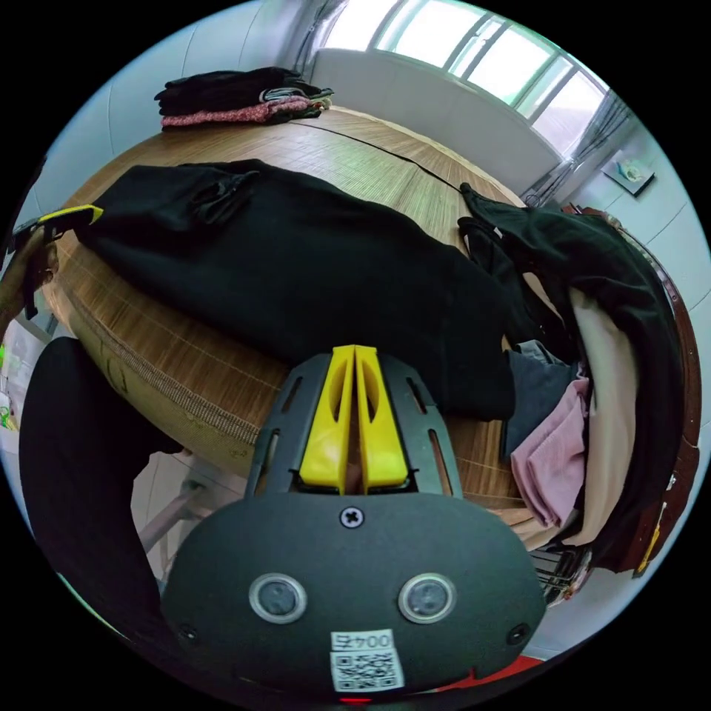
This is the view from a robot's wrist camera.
How far is point (221, 215) from where the picture was taken in centimetres? 14.6
Please determine whether point (513, 444) is closer to the camera than point (275, 309). (yes/no) No
Could you estimate how far point (502, 422) is from the camera in centimetres? 20.6
what depth is point (496, 372) at
I need it in centimetres. 18.6
Point (469, 461) is how far from the camera in centimetres? 17.8
what is distance between point (275, 309) and point (469, 461)
I need it in centimetres. 22.7
the depth at point (208, 501) in centimetres? 48.7
